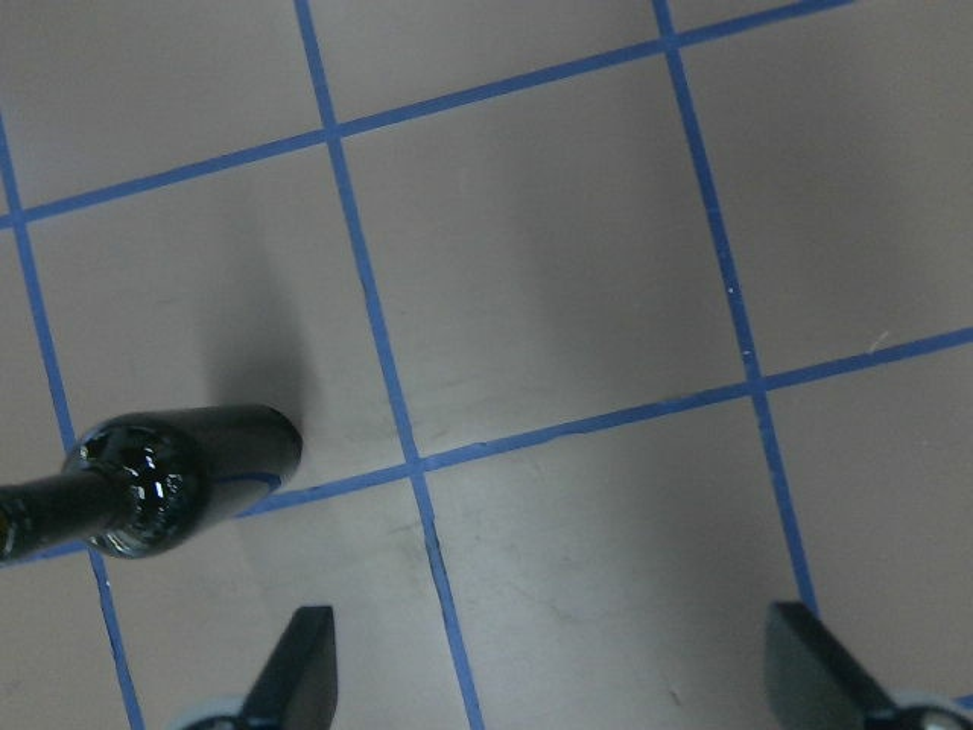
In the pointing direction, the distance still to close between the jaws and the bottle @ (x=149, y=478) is 17.0 cm.
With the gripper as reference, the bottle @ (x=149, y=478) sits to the left.
